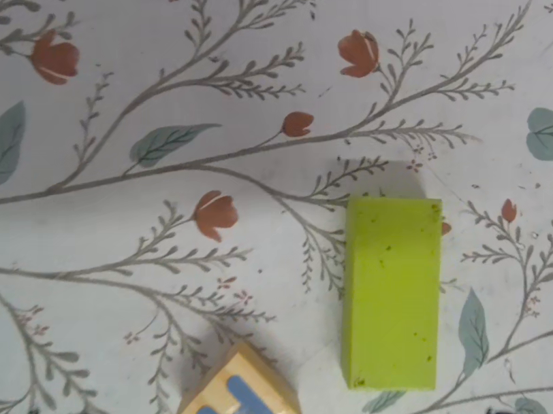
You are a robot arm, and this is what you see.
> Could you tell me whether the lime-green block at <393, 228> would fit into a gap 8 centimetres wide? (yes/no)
Yes.
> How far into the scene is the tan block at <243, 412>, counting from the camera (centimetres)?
15 centimetres.
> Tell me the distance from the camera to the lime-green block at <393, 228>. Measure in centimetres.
15 centimetres.
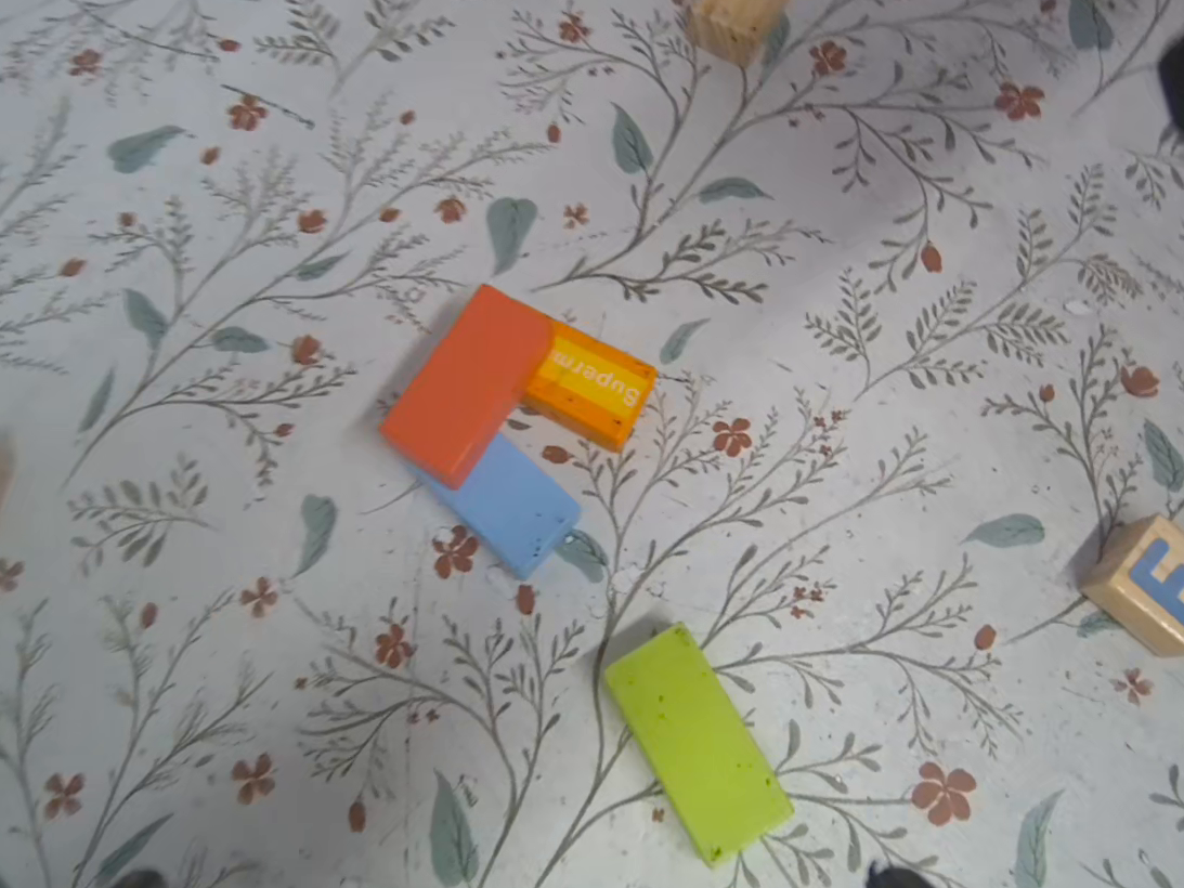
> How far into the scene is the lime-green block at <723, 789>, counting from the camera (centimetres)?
21 centimetres.
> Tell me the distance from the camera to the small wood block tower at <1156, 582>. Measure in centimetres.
22 centimetres.
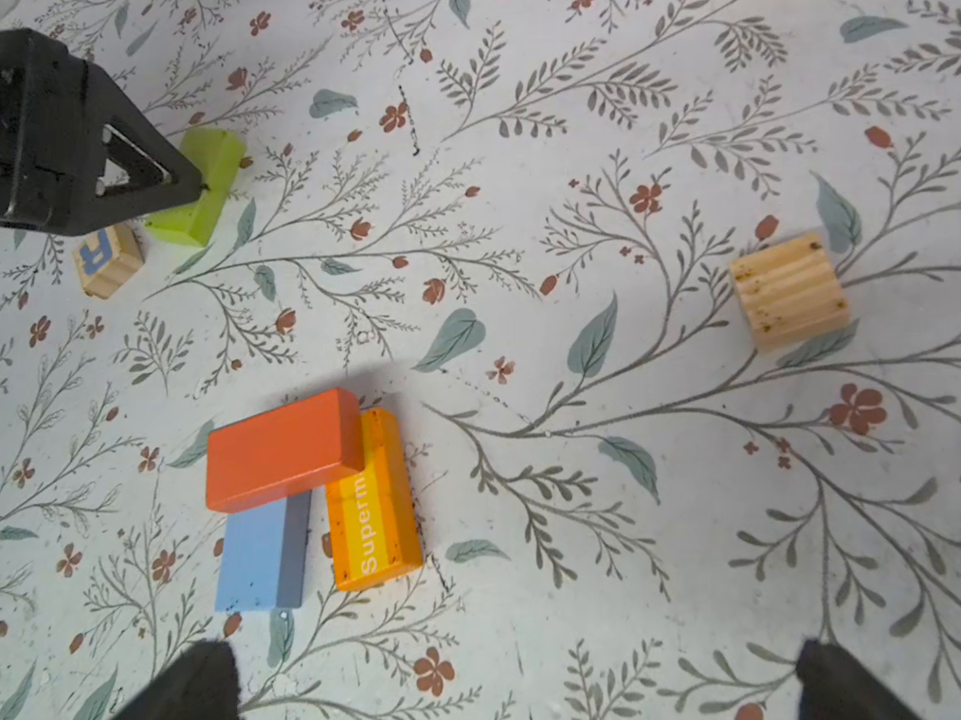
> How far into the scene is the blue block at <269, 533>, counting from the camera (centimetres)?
24 centimetres.
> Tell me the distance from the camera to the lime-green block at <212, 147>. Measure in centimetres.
34 centimetres.
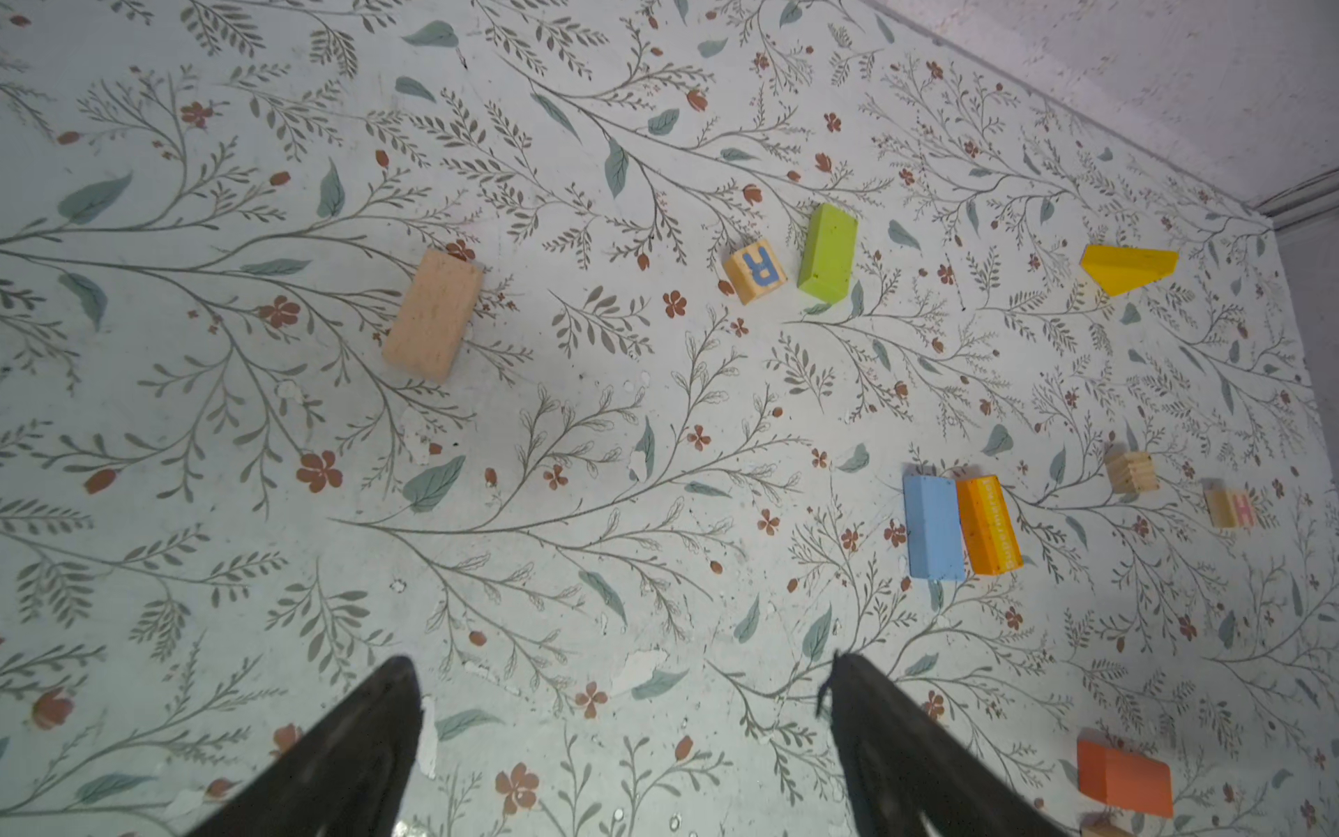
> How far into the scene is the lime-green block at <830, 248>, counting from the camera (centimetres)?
32 centimetres.
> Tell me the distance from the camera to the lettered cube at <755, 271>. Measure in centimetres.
30 centimetres.
